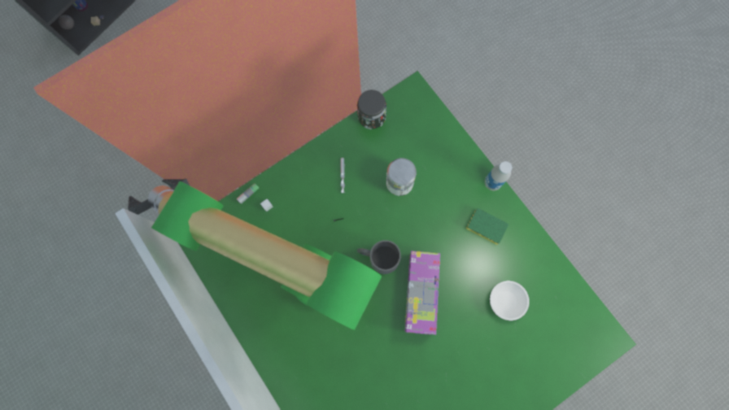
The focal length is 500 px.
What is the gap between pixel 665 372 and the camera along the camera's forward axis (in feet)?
6.836

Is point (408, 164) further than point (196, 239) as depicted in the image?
Yes

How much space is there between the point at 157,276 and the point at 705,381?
218.8cm

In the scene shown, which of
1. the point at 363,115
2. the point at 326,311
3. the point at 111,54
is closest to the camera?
the point at 326,311

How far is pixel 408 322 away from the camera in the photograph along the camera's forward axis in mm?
1234

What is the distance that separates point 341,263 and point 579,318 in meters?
0.710

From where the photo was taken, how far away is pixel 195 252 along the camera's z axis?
1349 mm

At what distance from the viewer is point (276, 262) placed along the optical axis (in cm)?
99.1

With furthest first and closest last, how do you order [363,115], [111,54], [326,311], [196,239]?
[363,115] > [111,54] > [196,239] > [326,311]

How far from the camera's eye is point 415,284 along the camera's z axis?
1.255 metres

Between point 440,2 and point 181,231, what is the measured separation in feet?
6.410

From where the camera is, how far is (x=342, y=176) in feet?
4.532

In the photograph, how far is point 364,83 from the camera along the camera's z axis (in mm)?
2408

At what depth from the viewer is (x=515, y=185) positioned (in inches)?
89.69

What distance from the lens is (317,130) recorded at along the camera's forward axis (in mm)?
2304

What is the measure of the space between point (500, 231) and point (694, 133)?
1586 millimetres

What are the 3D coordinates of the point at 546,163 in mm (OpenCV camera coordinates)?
(836, -189, 2298)

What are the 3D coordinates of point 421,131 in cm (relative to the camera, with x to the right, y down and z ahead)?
(16.2, -20.8, 141.4)

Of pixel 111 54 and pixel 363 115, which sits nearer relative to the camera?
pixel 111 54

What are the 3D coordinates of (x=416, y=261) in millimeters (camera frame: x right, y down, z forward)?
(133, 143, 1268)

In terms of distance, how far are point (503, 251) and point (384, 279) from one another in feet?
1.067

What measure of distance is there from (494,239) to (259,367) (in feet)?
2.273
